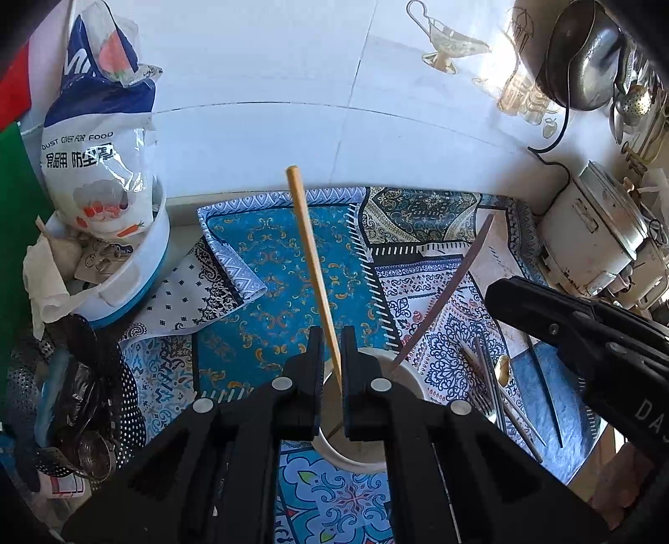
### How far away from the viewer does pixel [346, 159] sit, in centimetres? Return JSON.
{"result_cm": 32}

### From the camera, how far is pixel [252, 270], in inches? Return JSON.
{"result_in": 12}

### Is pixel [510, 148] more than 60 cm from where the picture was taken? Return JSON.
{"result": false}

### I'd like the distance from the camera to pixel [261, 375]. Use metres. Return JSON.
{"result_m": 0.24}

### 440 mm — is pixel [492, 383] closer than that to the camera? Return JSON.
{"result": true}

